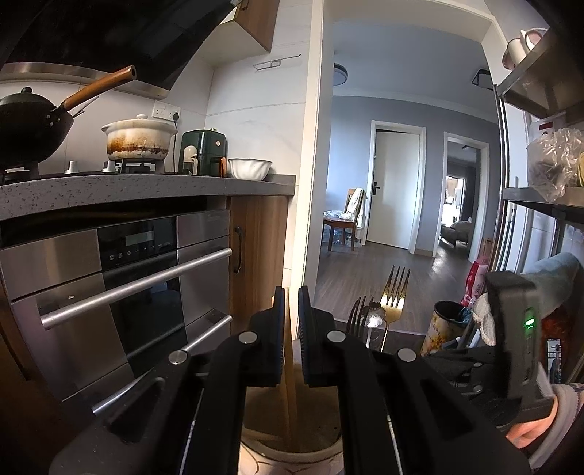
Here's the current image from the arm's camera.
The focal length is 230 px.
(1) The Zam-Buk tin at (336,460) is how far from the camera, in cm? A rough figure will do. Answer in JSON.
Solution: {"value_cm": null}
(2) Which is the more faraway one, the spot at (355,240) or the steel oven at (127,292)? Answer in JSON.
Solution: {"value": "spot at (355,240)"}
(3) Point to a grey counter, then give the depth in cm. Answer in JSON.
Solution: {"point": [109, 190], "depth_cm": 26}
